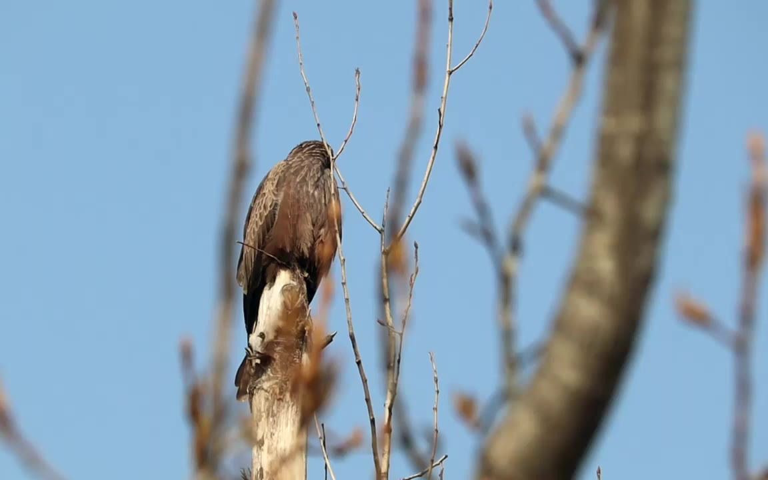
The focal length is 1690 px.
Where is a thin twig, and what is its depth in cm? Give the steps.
Location: (339, 246)
Endpoints: (297, 15), (378, 476)
Size in pixels = sqrt((378 - 297)^2 + (476 - 15)^2) = 468 px
Real size ≈ 88.0 cm
Distance from the camera = focal length * real size / size in pixels = 1690 * 88.0 / 468 = 317.8 cm
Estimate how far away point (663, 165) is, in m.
2.480
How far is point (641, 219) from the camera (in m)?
2.474
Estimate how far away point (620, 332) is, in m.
2.464
